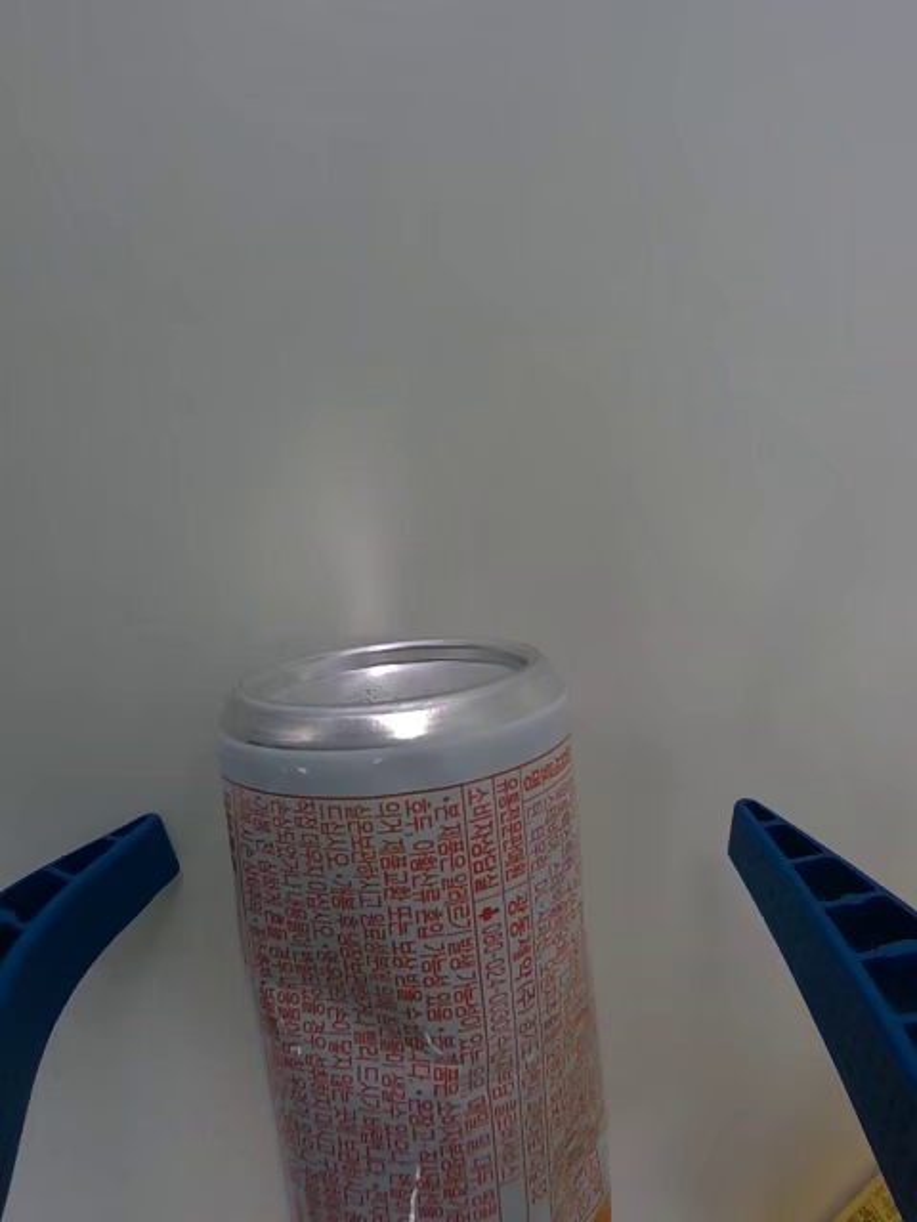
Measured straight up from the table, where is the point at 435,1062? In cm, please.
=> ~5.1 cm
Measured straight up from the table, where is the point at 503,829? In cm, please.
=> ~5.0 cm
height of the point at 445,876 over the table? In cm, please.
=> ~5.2 cm
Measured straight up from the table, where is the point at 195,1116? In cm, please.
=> ~0.0 cm
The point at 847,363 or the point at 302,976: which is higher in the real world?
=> the point at 302,976
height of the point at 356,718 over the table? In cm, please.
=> ~4.8 cm
